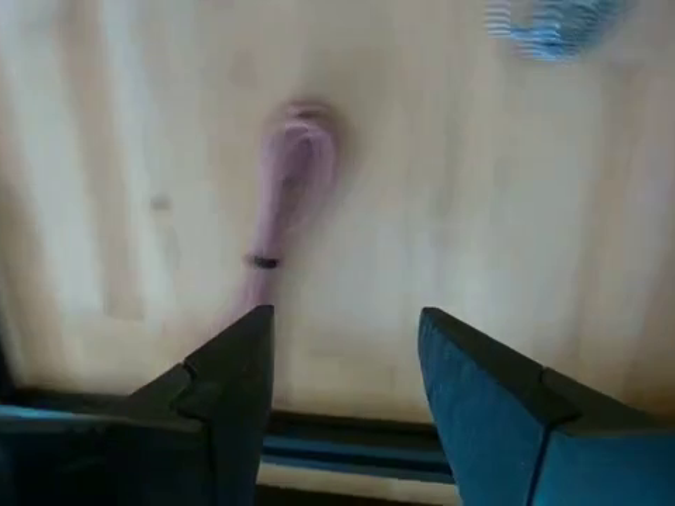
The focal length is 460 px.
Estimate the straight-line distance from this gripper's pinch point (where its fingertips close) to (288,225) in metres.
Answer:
0.108

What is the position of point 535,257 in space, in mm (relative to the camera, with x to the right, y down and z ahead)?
(87, 2, 206)

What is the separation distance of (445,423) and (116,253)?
7.98 inches

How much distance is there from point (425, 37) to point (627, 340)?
0.527 ft

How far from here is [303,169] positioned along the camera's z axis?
0.199m

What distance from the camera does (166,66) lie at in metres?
0.202

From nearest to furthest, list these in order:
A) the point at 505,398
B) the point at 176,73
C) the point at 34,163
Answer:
the point at 505,398 < the point at 176,73 < the point at 34,163

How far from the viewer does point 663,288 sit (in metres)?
0.202

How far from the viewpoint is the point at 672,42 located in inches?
6.88

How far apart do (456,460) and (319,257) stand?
0.141 m

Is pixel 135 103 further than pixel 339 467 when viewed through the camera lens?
No

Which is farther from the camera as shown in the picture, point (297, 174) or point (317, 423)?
point (317, 423)

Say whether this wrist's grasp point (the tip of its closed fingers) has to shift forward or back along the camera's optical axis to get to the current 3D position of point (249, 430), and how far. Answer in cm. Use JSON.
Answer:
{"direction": "back", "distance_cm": 3.3}

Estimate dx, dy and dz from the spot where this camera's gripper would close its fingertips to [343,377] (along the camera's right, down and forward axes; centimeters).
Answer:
(-0.1, 4.5, 12.9)

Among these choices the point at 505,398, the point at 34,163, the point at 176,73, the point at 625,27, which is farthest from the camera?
the point at 34,163

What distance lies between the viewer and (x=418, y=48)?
0.187 meters

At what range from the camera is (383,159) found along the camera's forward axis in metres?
0.202

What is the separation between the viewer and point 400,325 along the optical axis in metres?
0.225

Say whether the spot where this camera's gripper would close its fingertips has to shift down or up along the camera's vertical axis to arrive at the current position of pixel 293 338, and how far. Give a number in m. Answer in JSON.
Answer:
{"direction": "down", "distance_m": 0.024}

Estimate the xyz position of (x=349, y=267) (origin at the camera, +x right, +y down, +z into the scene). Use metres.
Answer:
(0.005, 0.007, 0.220)

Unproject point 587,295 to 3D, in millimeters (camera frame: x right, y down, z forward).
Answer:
(110, 19, 208)

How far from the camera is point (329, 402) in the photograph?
0.245 m

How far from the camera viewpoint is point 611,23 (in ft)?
0.562

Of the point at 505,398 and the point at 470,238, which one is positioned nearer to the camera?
the point at 505,398

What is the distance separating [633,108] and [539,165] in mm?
39

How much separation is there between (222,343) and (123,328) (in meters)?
0.197

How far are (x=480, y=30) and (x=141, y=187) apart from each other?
0.552 feet
